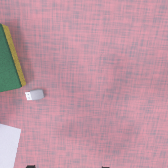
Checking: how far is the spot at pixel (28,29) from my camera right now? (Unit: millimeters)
233 mm.
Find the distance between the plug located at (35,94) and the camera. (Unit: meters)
0.244 m.
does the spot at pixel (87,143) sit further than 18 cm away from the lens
Yep.
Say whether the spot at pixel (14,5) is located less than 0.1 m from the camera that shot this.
Nope.
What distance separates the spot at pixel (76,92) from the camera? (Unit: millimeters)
254 mm.
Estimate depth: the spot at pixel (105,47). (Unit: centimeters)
24.2 cm.
